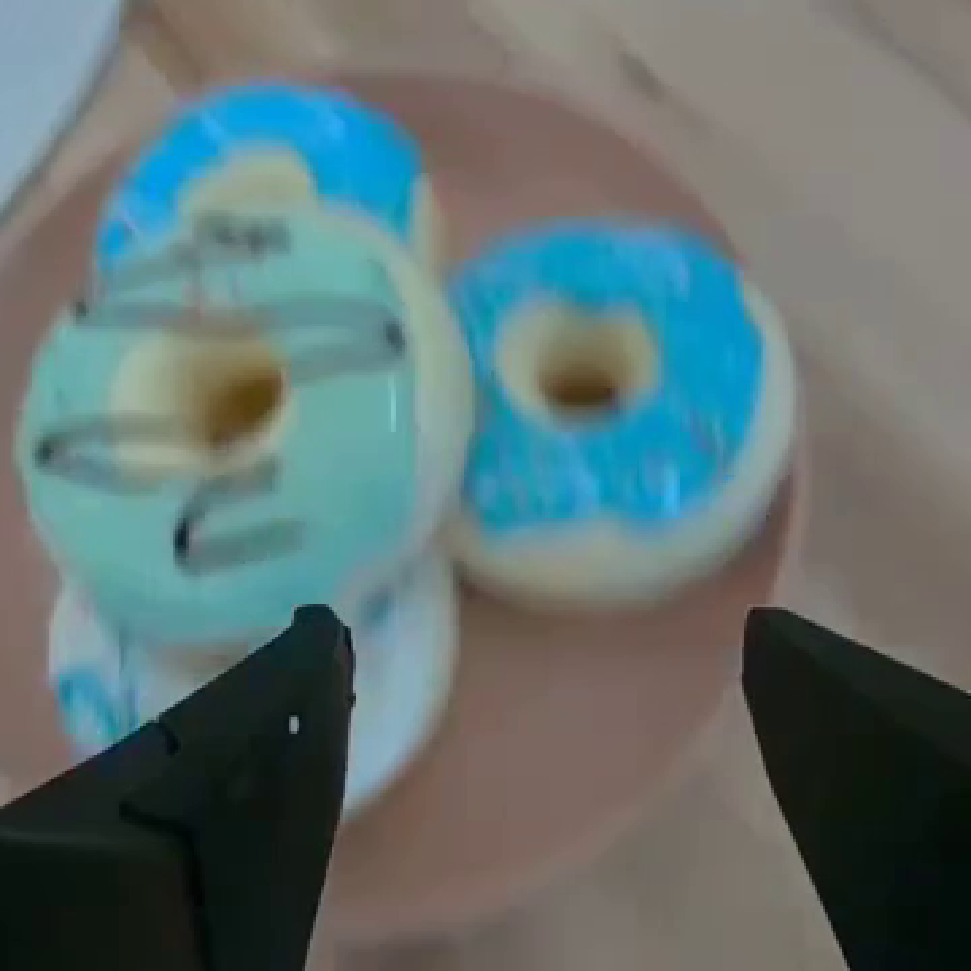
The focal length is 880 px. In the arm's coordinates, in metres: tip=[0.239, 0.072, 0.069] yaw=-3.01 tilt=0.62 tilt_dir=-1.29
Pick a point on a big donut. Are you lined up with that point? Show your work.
Big donut: pixel (621, 333)
Going straight down, the gripper lands at: (557, 671)
Error right in the image ≈ 0.014 m
Error up in the image ≈ 0.063 m
Image right, in the arm's axes = (cos(yaw), sin(yaw)) = (cos(-3.01), sin(-3.01)) = (-0.991, -0.131)
Image up, in the arm's axes = (-sin(yaw), cos(yaw)) = (0.131, -0.991)
Move = error right × image right + error up × image up = 0.014 × (-0.991, -0.131) + 0.063 × (0.131, -0.991) = (-0.006, -0.064) m
New position = tip + move = (0.239, 0.072) + (-0.006, -0.064) = (0.233, 0.008) m
Distance to move = √((-0.006)² + (-0.064)²) = 0.064 m
Lined up (within 0.02 m)? 0.064 ≥ 0.02, so no
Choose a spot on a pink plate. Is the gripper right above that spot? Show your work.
Pink plate: pixel (586, 699)
Going straight down, the gripper lands at: (557, 671)
Error right in the image ≈ 0.006 m
Error up in the image ≈ -0.006 m
Image right, in the arm's axes = (cos(yaw), sin(yaw)) = (cos(-3.01), sin(-3.01)) = (-0.991, -0.131)
Image up, in the arm's axes = (-sin(yaw), cos(yaw)) = (0.131, -0.991)
Move = error right × image right + error up × image up = 0.006 × (-0.991, -0.131) + (-0.006) × (0.131, -0.991) = (-0.007, 0.005) m
New position = tip + move = (0.239, 0.072) + (-0.007, 0.005) = (0.232, 0.077) m
Distance to move = √((-0.007)² + 0.005²) = 0.009 m
Lined up (within 0.02 m)? 0.009 < 0.02, so yes
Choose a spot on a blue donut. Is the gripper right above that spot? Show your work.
Blue donut: pixel (360, 152)
Going straight down, the gripper lands at: (557, 671)
Error right in the image ≈ -0.040 m
Error up in the image ≈ 0.111 m
Image right, in the arm's axes = (cos(yaw), sin(yaw)) = (cos(-3.01), sin(-3.01)) = (-0.991, -0.131)
Image up, in the arm's axes = (-sin(yaw), cos(yaw)) = (0.131, -0.991)
Move = error right × image right + error up × image up = -0.040 × (-0.991, -0.131) + 0.111 × (0.131, -0.991) = (0.054, -0.105) m
New position = tip + move = (0.239, 0.072) + (0.054, -0.105) = (0.293, -0.033) m
Distance to move = √(0.054² + (-0.105)²) = 0.118 m
Lined up (within 0.02 m)? 0.118 ≥ 0.02, so no
